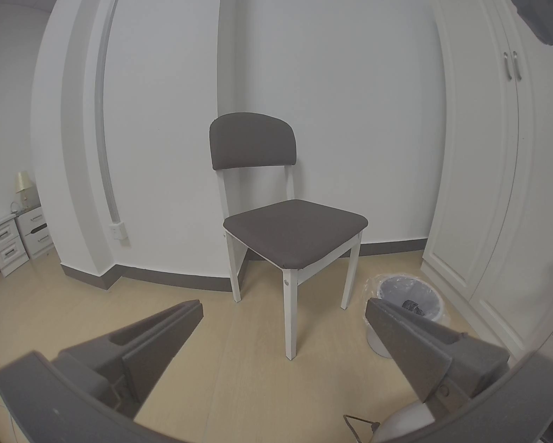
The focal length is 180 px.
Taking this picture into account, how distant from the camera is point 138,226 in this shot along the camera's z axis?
78.7cm

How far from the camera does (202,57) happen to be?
0.502m

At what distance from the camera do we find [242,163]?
0.626 meters

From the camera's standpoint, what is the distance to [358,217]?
59.5 centimetres

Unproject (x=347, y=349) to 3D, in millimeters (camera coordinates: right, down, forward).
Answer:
(255, 473, 564)

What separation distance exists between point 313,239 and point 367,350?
1.634ft

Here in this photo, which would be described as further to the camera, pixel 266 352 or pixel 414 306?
pixel 266 352

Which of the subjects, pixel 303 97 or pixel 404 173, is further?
pixel 404 173

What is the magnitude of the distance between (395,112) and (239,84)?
0.856 m

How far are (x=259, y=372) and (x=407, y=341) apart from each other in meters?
0.658

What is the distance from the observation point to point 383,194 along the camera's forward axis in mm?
967

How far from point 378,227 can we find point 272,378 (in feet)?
3.219

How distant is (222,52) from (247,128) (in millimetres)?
374

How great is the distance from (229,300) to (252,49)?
126.4cm

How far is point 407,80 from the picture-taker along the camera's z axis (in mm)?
706

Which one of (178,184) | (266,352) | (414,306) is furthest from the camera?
(178,184)

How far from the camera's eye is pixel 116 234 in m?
0.769

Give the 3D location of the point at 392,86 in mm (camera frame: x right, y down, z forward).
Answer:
(639, -734, 731)

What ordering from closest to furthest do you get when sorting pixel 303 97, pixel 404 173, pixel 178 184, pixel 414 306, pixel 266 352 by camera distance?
1. pixel 414 306
2. pixel 266 352
3. pixel 178 184
4. pixel 303 97
5. pixel 404 173

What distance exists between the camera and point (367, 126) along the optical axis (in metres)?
0.829

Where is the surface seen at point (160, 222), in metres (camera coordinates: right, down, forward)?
(-0.545, 0.010, 0.771)

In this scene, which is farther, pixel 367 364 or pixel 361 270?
pixel 361 270

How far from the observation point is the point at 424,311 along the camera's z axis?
0.483 metres
